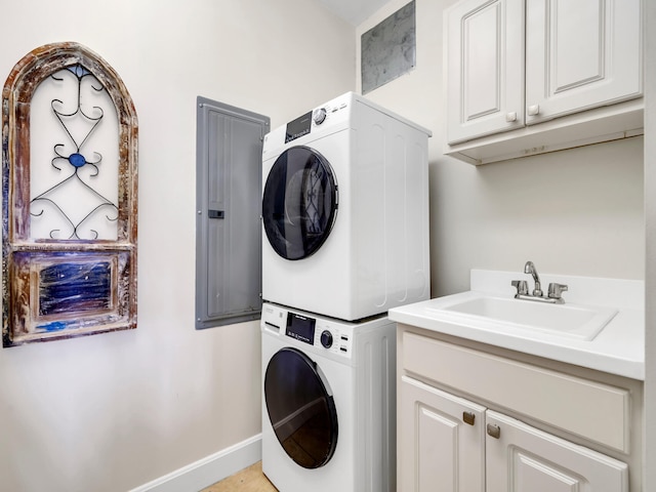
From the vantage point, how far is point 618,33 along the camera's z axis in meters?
1.01

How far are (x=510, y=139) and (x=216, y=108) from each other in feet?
4.68

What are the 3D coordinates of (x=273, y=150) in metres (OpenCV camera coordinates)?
(-0.28, -0.49, 1.63)

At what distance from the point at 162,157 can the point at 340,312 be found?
3.71 feet

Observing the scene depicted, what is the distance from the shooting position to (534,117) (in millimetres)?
1197

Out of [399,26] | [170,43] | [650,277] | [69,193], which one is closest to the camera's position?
[650,277]

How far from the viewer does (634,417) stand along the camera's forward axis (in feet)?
2.42

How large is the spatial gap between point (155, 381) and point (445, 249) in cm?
167

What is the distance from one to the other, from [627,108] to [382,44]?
166cm

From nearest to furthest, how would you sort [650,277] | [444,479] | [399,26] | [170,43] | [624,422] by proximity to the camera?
[650,277]
[624,422]
[444,479]
[170,43]
[399,26]

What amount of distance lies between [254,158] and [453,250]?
126cm

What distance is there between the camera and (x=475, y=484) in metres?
1.01

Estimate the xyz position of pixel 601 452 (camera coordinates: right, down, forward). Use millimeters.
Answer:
(675, 510, 790)

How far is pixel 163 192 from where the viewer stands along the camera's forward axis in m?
1.56

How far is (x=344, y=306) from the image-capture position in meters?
1.26

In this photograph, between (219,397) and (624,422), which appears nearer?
(624,422)

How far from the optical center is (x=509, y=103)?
1251mm

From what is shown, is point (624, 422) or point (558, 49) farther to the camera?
point (558, 49)

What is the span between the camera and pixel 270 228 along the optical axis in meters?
1.61

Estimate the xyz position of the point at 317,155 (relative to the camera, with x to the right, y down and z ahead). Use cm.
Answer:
(-5, -38, 136)

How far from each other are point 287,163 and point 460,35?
3.08 feet

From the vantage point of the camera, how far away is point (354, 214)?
1.26m

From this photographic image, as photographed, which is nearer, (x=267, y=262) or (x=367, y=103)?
(x=367, y=103)
